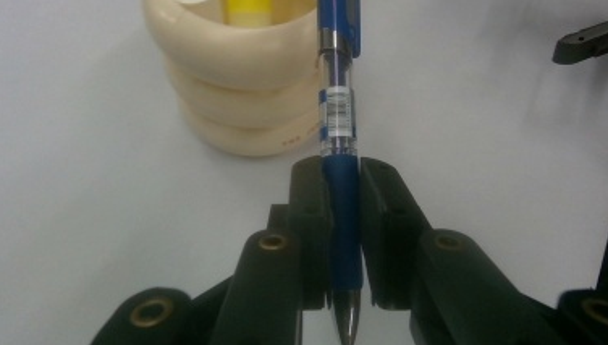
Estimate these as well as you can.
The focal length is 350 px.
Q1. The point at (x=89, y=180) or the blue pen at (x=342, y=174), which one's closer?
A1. The blue pen at (x=342, y=174) is nearer.

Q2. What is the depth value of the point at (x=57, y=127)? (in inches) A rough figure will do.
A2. I'd estimate 9 inches.

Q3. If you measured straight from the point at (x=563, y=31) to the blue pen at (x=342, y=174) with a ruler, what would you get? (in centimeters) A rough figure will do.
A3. It comes to 35 centimeters.

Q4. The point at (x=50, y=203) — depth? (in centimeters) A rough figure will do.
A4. Close to 20 centimeters.

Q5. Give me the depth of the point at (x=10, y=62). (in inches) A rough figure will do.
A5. I'd estimate 10 inches.

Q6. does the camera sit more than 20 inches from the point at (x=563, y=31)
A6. nope

